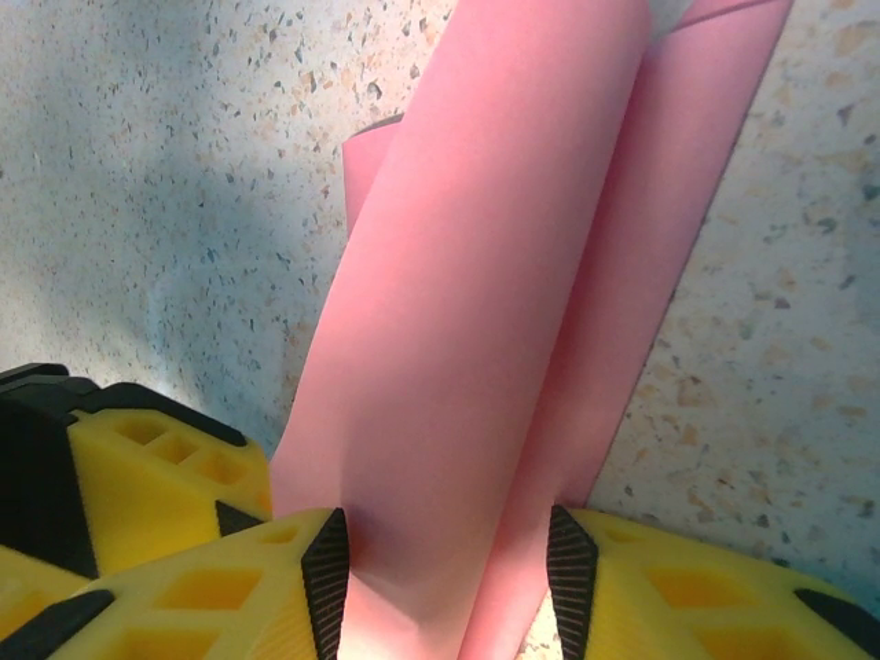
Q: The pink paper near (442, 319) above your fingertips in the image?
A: yes
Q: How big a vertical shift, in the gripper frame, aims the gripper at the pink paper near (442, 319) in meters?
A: up 0.039
